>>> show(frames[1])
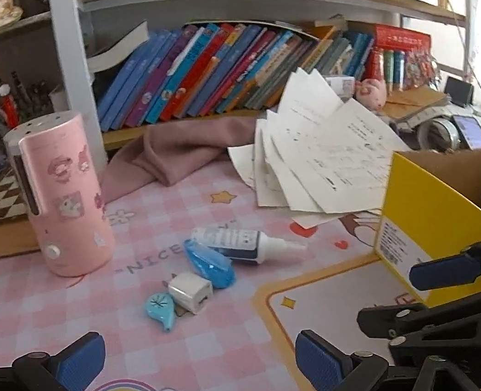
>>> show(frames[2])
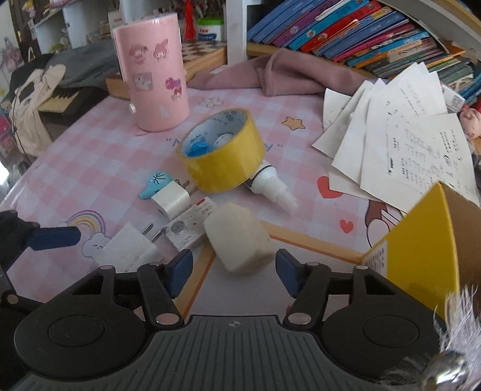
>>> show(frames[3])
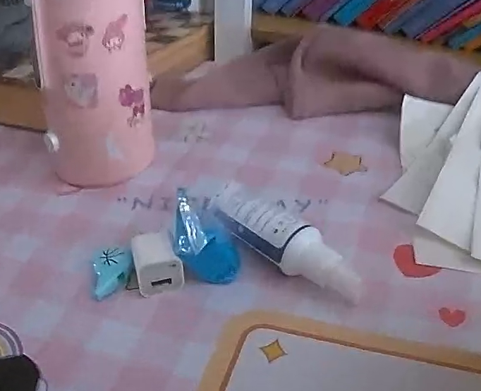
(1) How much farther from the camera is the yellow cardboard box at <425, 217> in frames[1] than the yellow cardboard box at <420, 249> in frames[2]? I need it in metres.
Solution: 0.177
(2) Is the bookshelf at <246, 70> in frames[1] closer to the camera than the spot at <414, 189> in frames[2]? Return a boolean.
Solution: false
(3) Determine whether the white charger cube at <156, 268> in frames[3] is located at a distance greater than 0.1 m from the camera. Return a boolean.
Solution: true
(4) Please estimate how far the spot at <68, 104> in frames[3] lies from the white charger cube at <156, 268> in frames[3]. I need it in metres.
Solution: 0.152
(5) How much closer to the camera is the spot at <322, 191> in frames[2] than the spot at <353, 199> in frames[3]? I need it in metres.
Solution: 0.154
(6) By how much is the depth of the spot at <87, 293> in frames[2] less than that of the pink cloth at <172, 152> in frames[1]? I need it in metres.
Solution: 0.487
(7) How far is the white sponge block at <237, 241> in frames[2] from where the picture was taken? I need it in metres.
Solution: 0.150
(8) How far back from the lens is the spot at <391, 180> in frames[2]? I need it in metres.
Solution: 0.245
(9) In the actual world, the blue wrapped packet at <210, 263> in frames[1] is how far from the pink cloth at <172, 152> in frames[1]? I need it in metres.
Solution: 0.292
